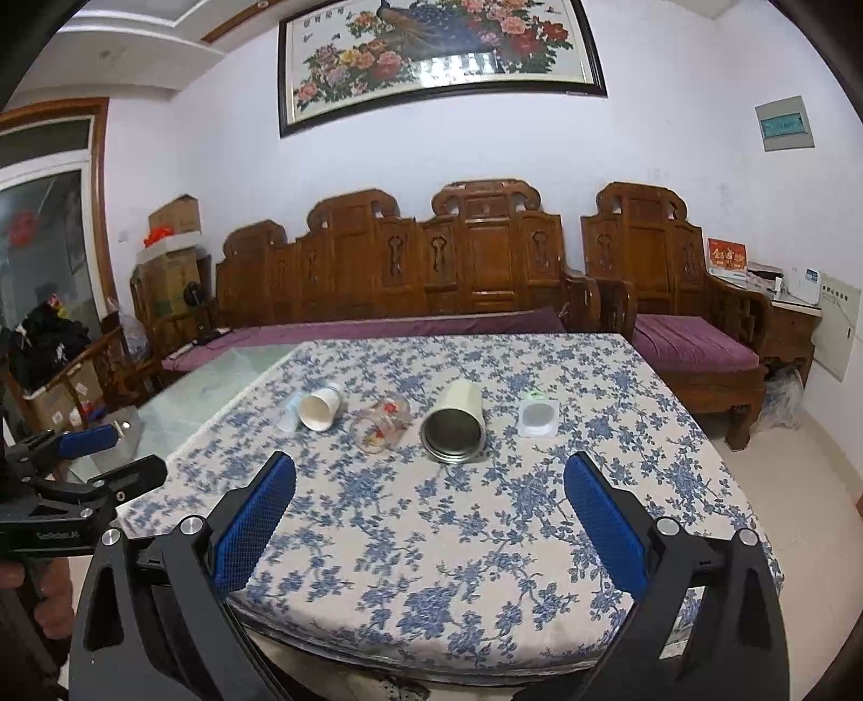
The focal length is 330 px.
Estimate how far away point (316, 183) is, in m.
1.585
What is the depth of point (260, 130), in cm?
149.2
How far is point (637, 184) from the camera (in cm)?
121.9
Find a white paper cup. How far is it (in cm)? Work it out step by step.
Position in the image: (319, 407)
Edges: (308, 427), (330, 384)
Size in pixels = √((330 - 308)² + (427 - 384)²) = 48 px
Real size ≈ 8.9 cm
Distance from the camera = focal length × real size / size in pixels = 330 × 8.9 / 48 = 61.2 cm
